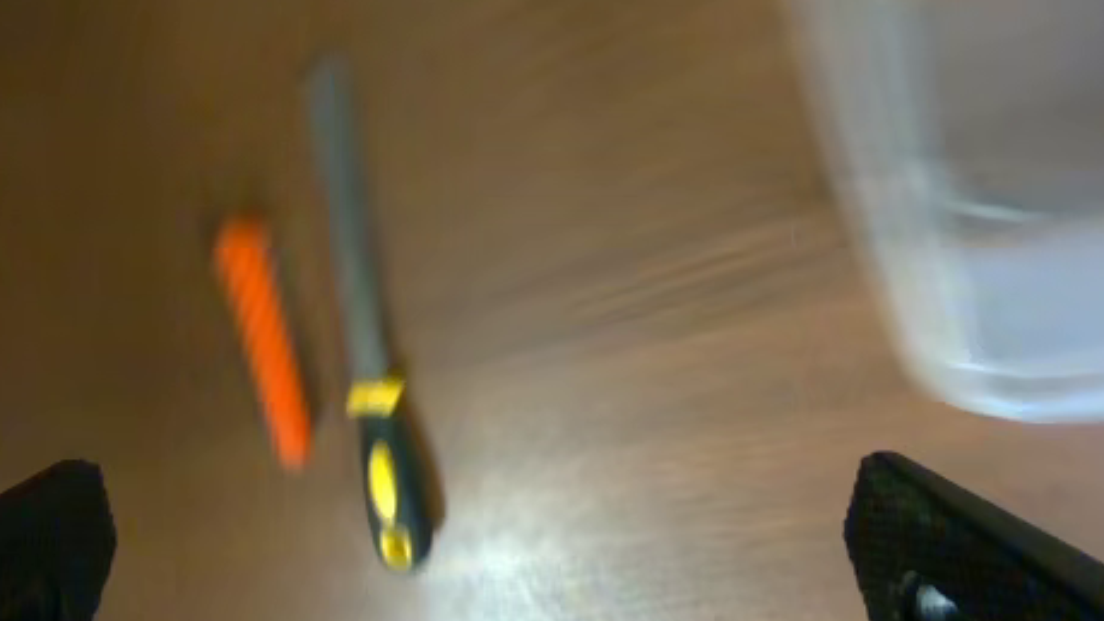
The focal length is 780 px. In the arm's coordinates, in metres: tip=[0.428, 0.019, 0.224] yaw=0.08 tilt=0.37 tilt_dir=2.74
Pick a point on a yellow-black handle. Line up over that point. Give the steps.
Yellow-black handle: at (390, 477)
Going straight down, the gripper lands at: (681, 151)
Gap right in the picture: about -0.126 m
Gap up in the picture: about -0.173 m
Picture right, in the arm's axes = (cos(yaw), sin(yaw)) = (cos(0.08), sin(0.08)) = (0.997, 0.080)
Picture up, in the arm's axes = (-sin(yaw), cos(yaw)) = (-0.080, 0.997)
Move = gap right * picture right + gap up * picture up = -0.126 * (0.997, 0.080) + (-0.173) * (-0.080, 0.997) = (-0.112, -0.183) m
Goal = tip + move = (0.428, 0.019) + (-0.112, -0.183) = (0.316, -0.164) m
Length of the move = sqrt((-0.112)^2 + (-0.183)^2) = 0.215 m
Lined up before moving (within 0.02 m)? 0.215 >= 0.02, so no
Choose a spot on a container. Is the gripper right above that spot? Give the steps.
Container: at (1061, 316)
Going straight down, the gripper lands at: (681, 151)
Gap right in the picture: about 0.140 m
Gap up in the picture: about -0.049 m
Picture right, in the arm's axes = (cos(yaw), sin(yaw)) = (cos(0.08), sin(0.08)) = (0.997, 0.080)
Picture up, in the arm's axes = (-sin(yaw), cos(yaw)) = (-0.080, 0.997)
Move = gap right * picture right + gap up * picture up = 0.140 * (0.997, 0.080) + (-0.049) * (-0.080, 0.997) = (0.144, -0.038) m
Goal = tip + move = (0.428, 0.019) + (0.144, -0.038) = (0.572, -0.019) m
Length of the move = sqrt(0.144^2 + (-0.038)^2) = 0.149 m
Lined up (within 0.02 m)? 0.149 >= 0.02, so no
